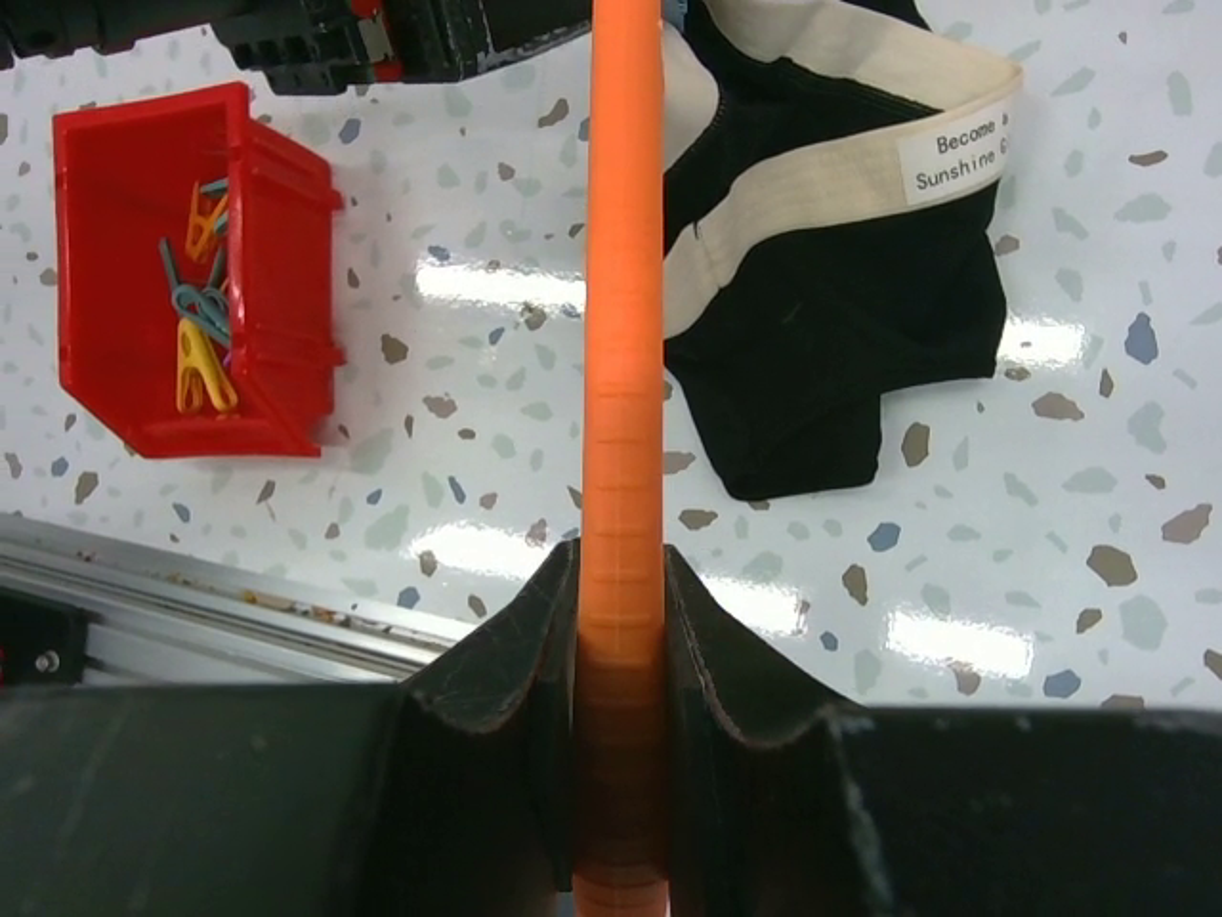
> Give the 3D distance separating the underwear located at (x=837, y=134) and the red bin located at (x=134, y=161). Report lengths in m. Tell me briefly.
Approximately 0.367 meters.
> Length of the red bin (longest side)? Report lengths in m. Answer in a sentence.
I'd say 0.187 meters.
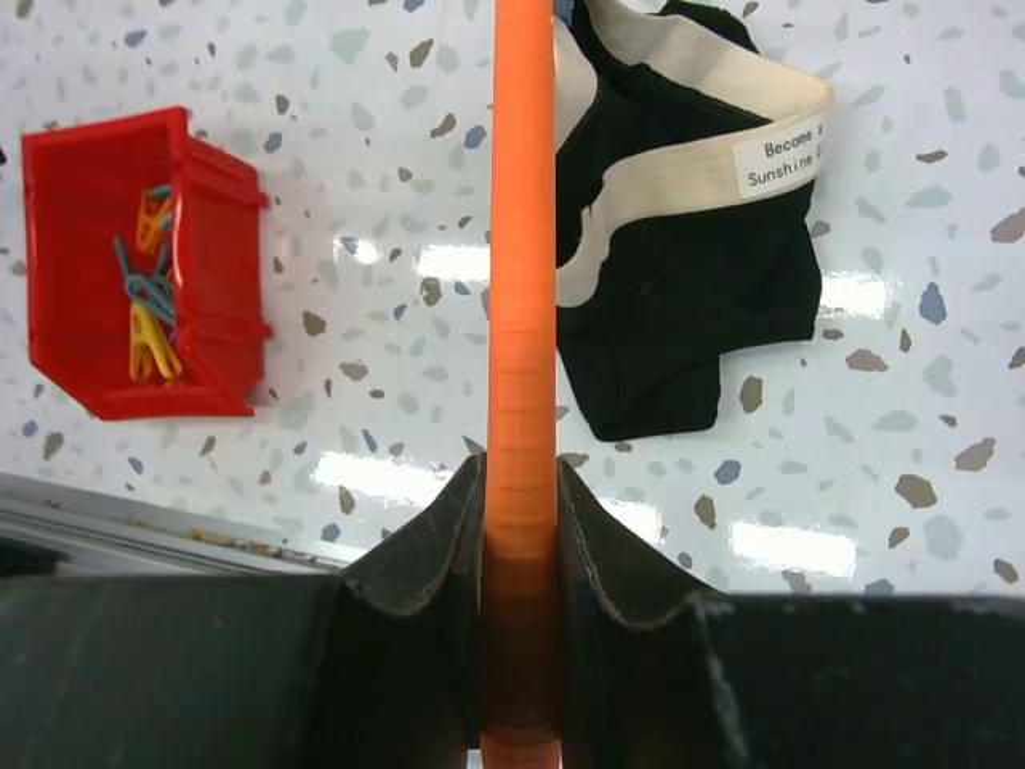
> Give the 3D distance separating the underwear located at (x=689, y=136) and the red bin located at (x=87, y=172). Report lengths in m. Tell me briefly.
Approximately 0.376 meters.
